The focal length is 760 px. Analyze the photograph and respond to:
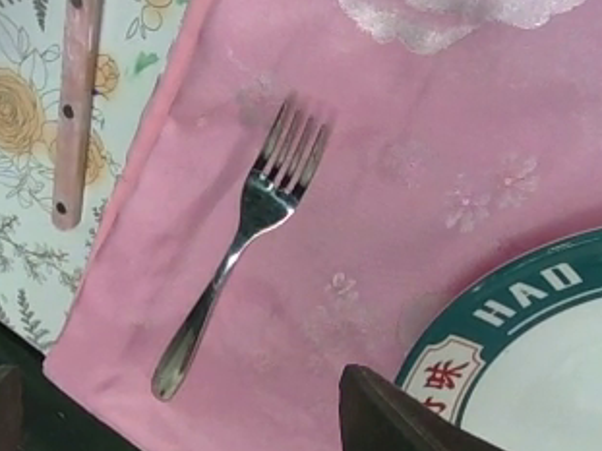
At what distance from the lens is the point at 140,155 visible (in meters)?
0.31

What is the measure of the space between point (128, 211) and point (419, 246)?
0.389 feet

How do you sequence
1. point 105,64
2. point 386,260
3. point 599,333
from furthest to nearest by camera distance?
1. point 105,64
2. point 386,260
3. point 599,333

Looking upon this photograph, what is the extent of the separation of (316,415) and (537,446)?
0.09 m

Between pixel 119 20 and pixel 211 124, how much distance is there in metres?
0.06

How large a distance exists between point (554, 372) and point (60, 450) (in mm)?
267

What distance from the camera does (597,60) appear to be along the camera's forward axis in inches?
9.46

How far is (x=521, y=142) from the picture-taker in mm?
253

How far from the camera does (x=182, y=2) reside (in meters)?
0.29

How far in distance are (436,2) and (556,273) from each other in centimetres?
9.3

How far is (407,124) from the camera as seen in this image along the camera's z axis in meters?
0.27

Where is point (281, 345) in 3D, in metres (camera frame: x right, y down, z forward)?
(-0.008, 0.050, 0.317)

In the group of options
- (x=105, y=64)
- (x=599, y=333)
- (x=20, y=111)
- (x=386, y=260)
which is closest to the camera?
(x=599, y=333)

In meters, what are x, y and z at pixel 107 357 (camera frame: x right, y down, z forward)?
(-0.092, 0.062, 0.349)

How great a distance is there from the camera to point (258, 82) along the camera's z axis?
277 millimetres

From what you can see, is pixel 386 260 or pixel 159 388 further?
pixel 159 388

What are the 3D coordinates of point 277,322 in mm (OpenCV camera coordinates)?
(-10, 40, 314)

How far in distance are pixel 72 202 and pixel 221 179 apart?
0.253 ft

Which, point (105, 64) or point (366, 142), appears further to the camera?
point (105, 64)

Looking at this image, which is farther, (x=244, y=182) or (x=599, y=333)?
(x=244, y=182)

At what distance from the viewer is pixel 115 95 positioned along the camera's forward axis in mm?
314

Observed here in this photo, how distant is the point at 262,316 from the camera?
0.32m

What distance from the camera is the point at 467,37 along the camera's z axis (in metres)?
0.25
